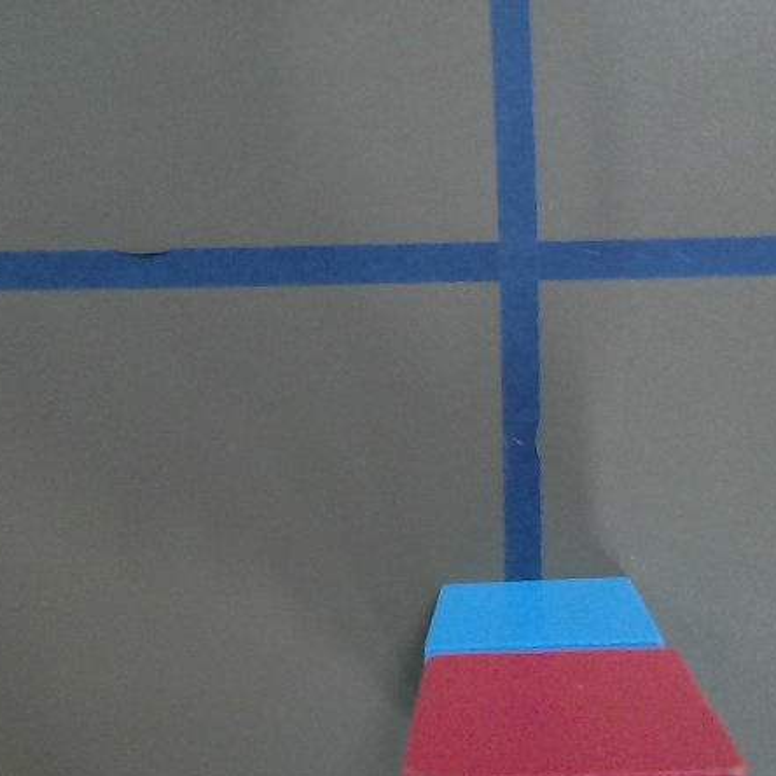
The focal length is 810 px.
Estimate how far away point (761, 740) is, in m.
0.220
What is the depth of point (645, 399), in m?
0.212
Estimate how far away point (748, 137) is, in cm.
20.5
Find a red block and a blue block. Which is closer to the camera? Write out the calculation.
Red block: at (603, 743), depth ~ 12.5 cm
Blue block: at (593, 628), depth ~ 17.6 cm
Comparison: 12.5 < 17.6
Closer to the camera: red block
